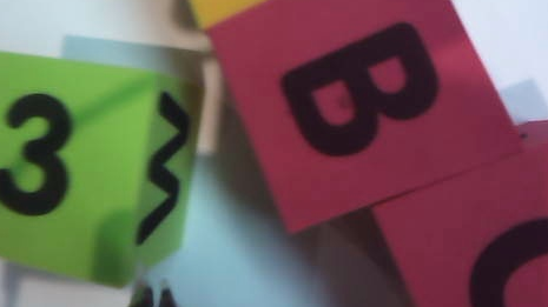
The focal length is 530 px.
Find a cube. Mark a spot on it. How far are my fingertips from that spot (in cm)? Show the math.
Where the fingertips would meet: pixel (154, 302), depth ≈ 9.6 cm
Cube: pixel (73, 178), depth ≈ 13.0 cm
Ahead = object depth - fingertip depth = 13.0 - 9.6 = 3.4 cm
Right of the fingertips ≈ -2.3 cm
Down from the fingertips ≈ -1.7 cm
Distance = sqrt(ahead^2 + right^2 + down^2) = sqrt(3.4^2 + (-2.3)^2 + (-1.7)^2) = 4.4 cm
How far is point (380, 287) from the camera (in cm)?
15.9
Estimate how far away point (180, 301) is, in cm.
17.2
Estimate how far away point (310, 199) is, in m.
0.12
